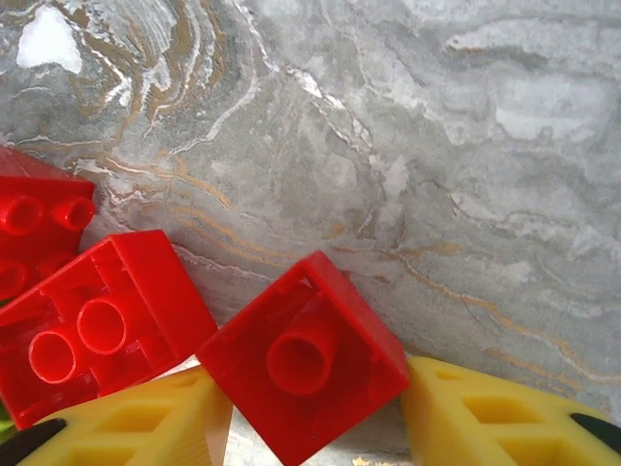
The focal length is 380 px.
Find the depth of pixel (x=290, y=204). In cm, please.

9.7

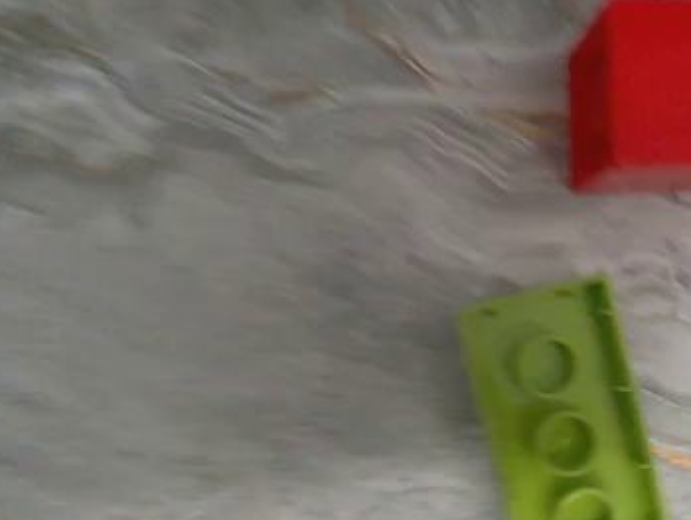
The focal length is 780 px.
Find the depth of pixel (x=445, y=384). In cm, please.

16.5

